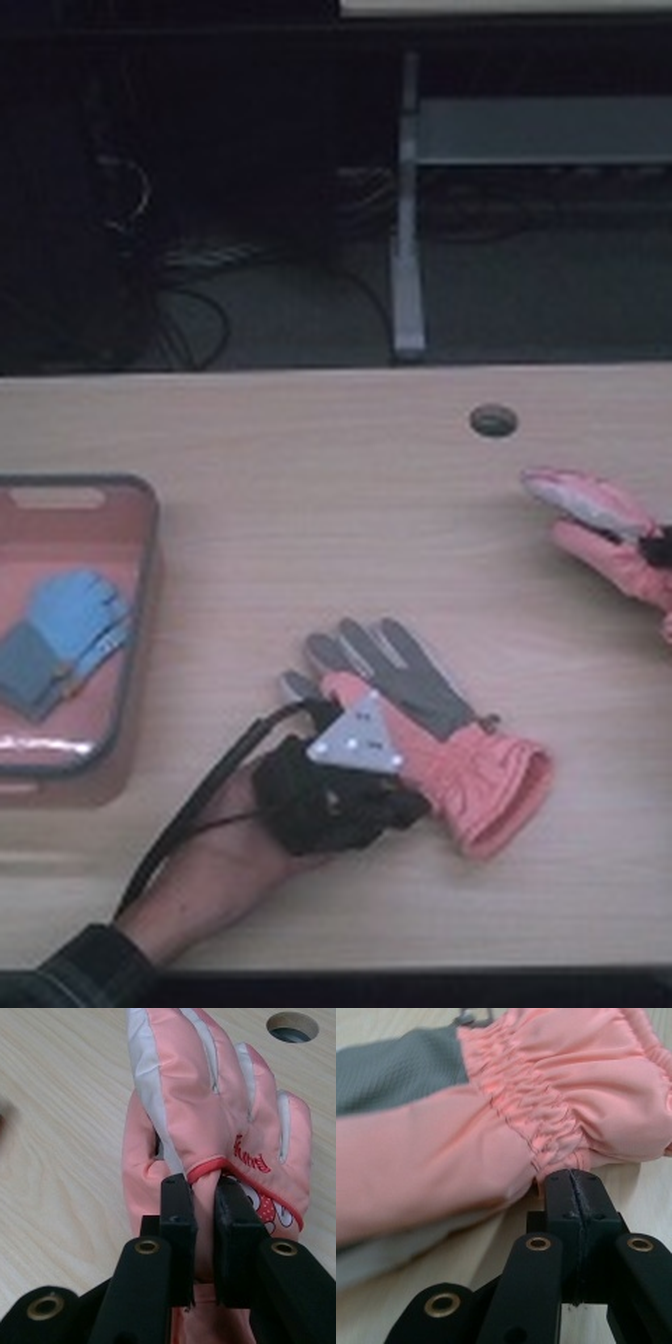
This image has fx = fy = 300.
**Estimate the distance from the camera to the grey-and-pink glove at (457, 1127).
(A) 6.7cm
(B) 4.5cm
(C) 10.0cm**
C

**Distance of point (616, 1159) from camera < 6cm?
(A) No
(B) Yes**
A

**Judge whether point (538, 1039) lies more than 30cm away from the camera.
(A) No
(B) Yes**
A

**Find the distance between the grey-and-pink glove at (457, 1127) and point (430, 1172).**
1.7cm.

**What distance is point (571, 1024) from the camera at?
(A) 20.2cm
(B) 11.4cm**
B

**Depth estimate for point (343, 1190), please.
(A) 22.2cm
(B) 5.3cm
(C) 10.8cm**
C

